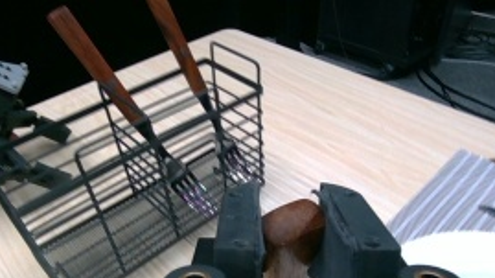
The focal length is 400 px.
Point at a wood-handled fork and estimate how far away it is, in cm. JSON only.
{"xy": [186, 186], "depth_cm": 35.6}
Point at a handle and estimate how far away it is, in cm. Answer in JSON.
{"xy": [65, 24], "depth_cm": 28.7}
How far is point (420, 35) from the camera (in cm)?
181.2
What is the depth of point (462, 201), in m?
0.394
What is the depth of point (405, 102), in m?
0.537
